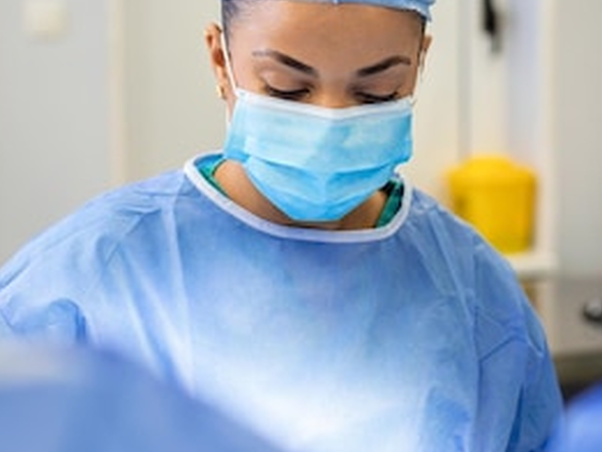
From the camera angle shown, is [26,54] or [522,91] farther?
[522,91]

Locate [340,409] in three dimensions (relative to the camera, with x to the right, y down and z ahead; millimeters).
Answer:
(37, 172, 1142)

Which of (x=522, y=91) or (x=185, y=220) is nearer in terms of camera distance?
(x=185, y=220)

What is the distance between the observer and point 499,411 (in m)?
1.16

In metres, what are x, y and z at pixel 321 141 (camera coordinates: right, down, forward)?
(0.02, -0.08, 1.17)

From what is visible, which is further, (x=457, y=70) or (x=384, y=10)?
(x=457, y=70)

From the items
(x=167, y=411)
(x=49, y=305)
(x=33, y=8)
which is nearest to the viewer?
(x=167, y=411)

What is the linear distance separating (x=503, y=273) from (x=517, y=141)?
159 cm

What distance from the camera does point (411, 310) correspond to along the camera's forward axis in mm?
1187

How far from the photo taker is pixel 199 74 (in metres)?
2.30

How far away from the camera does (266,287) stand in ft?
3.84

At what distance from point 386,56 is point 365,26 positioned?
40 millimetres

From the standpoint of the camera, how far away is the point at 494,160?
2.71m

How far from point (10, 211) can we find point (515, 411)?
138 centimetres

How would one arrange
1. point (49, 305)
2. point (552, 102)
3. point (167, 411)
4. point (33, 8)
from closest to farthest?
point (167, 411)
point (49, 305)
point (33, 8)
point (552, 102)

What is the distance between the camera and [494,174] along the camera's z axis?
2.66 metres

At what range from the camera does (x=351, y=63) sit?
46.1 inches

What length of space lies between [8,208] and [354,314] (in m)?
1.29

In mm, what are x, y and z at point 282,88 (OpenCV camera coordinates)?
(-18, -137, 1190)

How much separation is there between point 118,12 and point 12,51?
8.5 inches

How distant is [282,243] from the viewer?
1196 millimetres

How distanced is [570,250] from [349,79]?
1.75 m

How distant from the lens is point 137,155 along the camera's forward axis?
7.83ft
